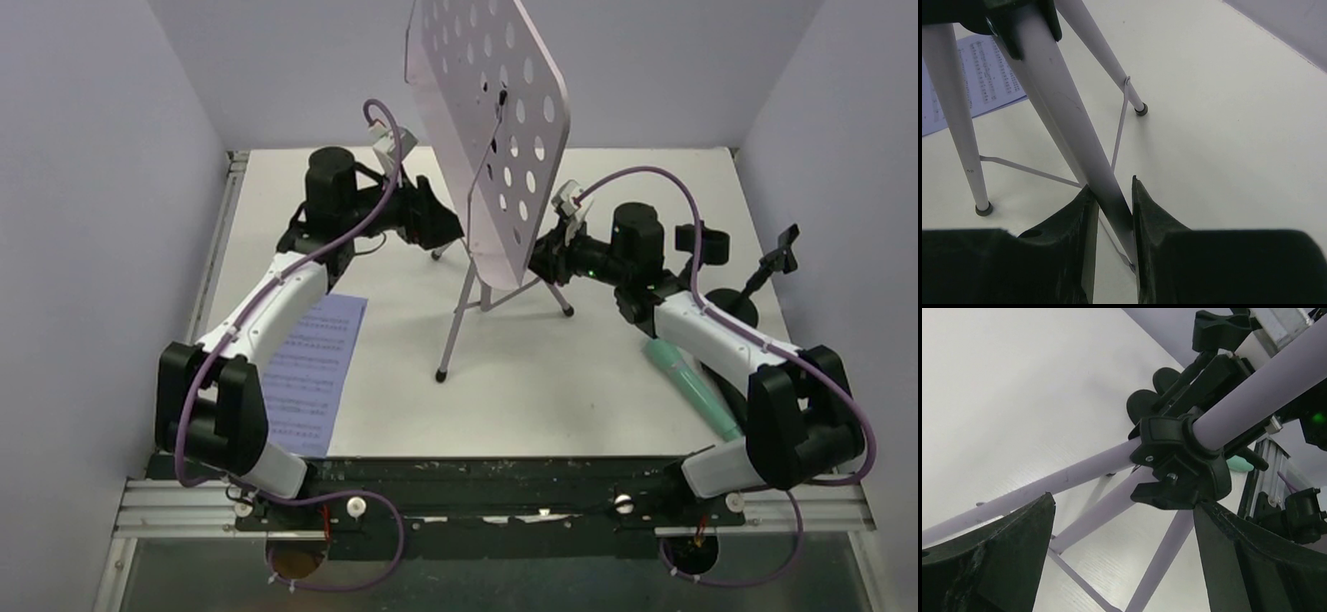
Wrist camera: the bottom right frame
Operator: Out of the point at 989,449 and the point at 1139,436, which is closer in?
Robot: The point at 1139,436 is closer.
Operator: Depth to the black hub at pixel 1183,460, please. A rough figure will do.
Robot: It's about 15 cm away.
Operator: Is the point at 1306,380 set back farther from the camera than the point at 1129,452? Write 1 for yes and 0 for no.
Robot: 0
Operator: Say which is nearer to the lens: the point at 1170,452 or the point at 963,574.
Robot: That would be the point at 963,574.
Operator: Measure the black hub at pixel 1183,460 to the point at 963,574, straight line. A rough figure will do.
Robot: Around 11 cm.
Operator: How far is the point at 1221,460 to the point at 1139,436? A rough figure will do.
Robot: About 5 cm apart.
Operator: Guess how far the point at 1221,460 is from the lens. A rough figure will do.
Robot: I'd say 15 cm.
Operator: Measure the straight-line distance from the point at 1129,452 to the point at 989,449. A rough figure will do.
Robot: About 31 cm, straight-line.
